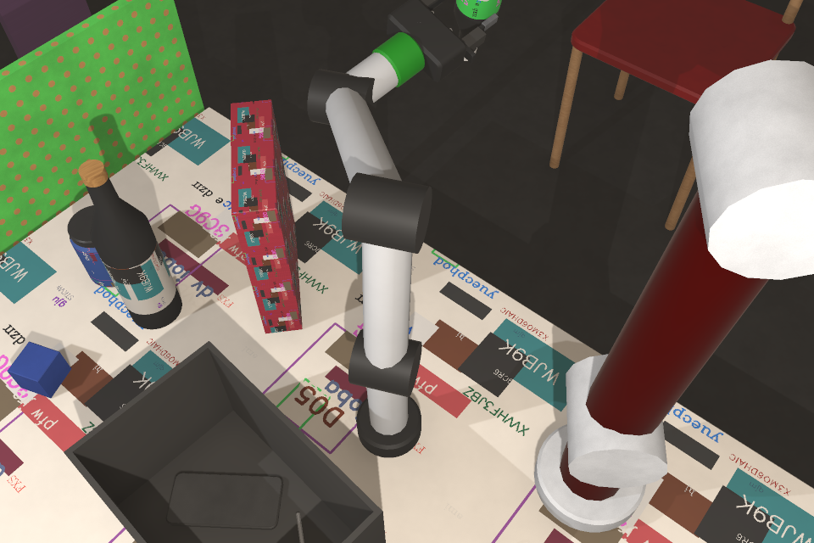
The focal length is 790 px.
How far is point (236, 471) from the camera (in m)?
1.037
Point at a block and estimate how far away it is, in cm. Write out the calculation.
Pixel: (39, 369)
Edge pixels: (19, 355), (60, 383)
Size in pixels = sqrt((60 - 19)**2 + (383 - 355)**2) = 50 px
Real size ~ 6.6 cm
Depth = focal length * real size / size in pixels = 790 * 6.6 / 50 = 104.3 cm
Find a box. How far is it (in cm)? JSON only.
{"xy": [264, 215], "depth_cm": 95.6}
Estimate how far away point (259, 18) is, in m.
2.785
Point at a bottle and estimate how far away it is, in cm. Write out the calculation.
Pixel: (130, 253)
Edge pixels: (100, 256), (152, 230)
Size in pixels = sqrt((152 - 100)**2 + (256 - 230)**2) = 58 px
Real size ~ 7.3 cm
Depth = focal length * real size / size in pixels = 790 * 7.3 / 58 = 99.4 cm
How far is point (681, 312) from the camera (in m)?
0.651
